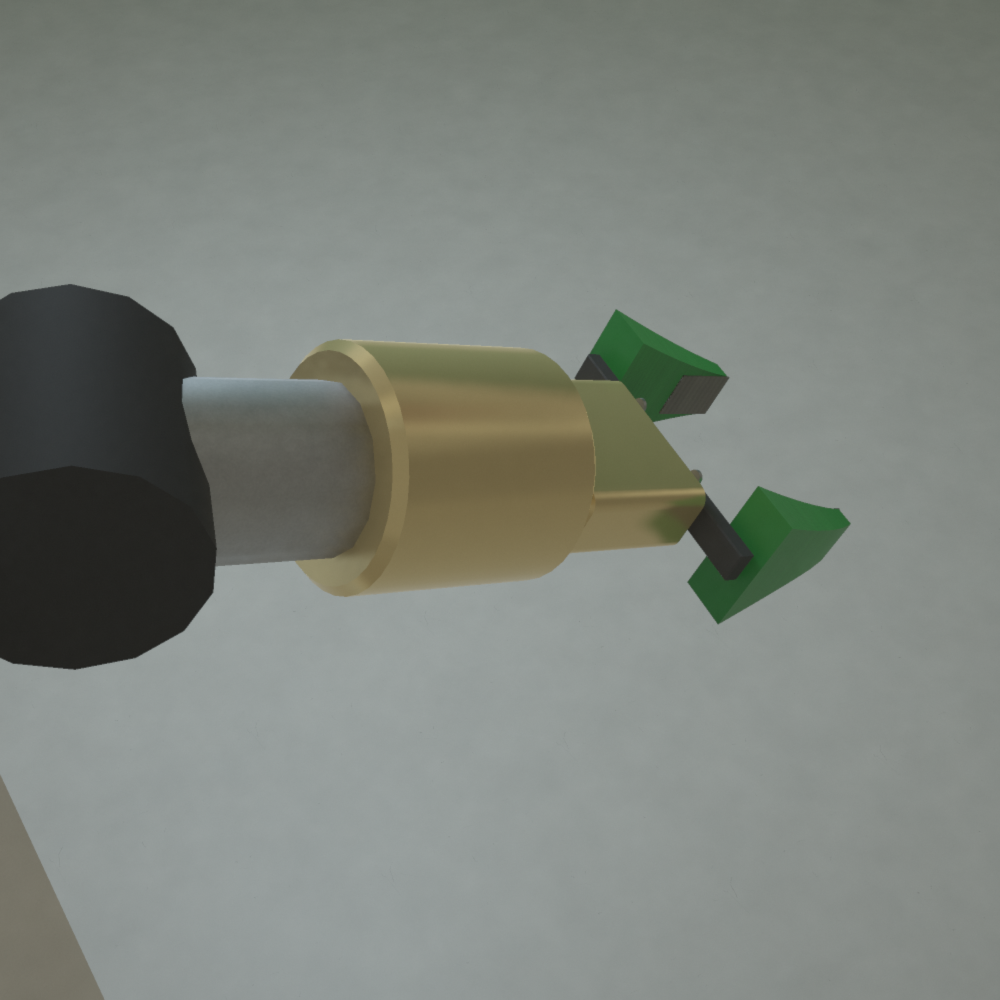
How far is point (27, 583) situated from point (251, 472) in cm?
5.8

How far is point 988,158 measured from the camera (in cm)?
216.1

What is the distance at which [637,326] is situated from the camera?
463mm

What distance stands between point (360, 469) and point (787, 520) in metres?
0.138

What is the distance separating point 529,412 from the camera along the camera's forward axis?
367mm

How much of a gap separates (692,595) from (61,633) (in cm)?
122.0

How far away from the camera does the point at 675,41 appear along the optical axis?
8.173ft

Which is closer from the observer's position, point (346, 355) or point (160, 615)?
point (160, 615)

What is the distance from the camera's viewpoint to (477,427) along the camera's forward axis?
35.4 centimetres

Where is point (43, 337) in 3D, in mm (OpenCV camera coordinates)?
(-105, -37, 310)

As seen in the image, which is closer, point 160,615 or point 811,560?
point 160,615

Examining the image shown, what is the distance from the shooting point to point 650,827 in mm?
1272

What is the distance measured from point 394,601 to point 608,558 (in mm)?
247

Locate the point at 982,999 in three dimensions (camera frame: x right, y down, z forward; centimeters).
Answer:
(40.8, 42.3, 114.3)

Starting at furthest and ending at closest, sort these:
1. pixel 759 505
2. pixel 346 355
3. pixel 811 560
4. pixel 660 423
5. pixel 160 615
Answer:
pixel 660 423 > pixel 811 560 > pixel 759 505 > pixel 346 355 > pixel 160 615

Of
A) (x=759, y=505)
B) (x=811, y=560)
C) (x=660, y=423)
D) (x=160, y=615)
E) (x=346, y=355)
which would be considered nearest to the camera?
(x=160, y=615)

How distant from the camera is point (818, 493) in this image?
160.1 cm

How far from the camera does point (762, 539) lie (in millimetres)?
413

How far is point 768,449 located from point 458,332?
18.16 inches

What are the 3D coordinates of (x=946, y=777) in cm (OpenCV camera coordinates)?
(43.2, 26.8, 130.6)

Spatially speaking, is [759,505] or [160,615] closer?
[160,615]

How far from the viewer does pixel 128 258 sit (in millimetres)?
1997

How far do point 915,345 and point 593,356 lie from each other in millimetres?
1450
